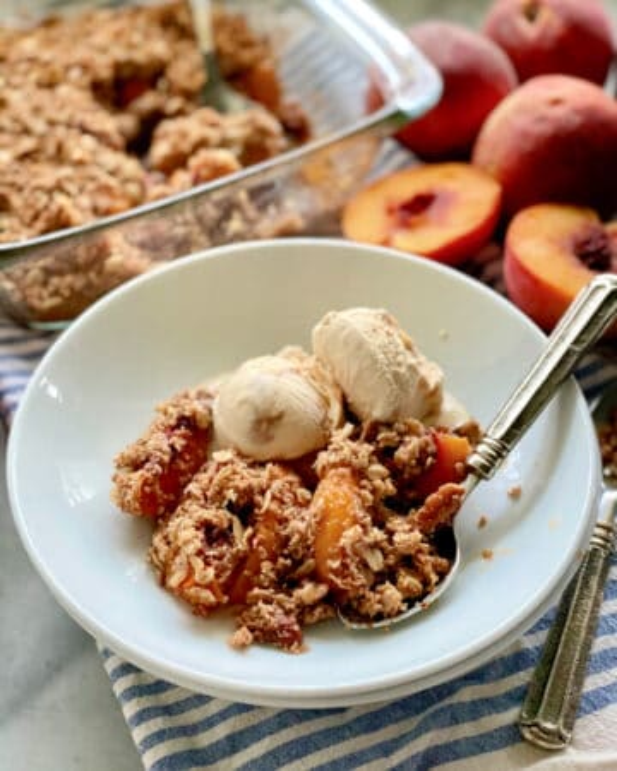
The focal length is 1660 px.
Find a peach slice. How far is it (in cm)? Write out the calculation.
Pixel: (427, 211)
Opposite edges: (343, 216), (499, 208)
Size in the image = sqrt((499 - 343)**2 + (216 - 208)**2) = 156 px
True size ~ 6.9 cm
Distance from the camera = focal length * true size / size in the image = 1660 * 6.9 / 156 = 73.4 cm
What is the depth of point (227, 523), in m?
0.566
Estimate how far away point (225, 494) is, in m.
0.574
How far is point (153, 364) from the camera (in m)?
0.659
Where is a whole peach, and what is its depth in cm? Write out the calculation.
Pixel: (461, 89)
Opposite edges: (431, 160), (473, 31)
Size in the image = sqrt((473 - 431)**2 + (160 - 31)**2) = 136 px
True size ~ 6.4 cm
Distance from the camera = focal length * true size / size in the image = 1660 * 6.4 / 136 = 78.1 cm
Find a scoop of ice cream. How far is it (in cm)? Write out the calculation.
Pixel: (278, 406)
Opposite edges: (215, 424), (340, 391)
Size in the image = sqrt((340 - 215)**2 + (424 - 391)**2) = 129 px
True size ~ 4.7 cm
Distance from the camera = focal length * true size / size in the image = 1660 * 4.7 / 129 = 60.5 cm
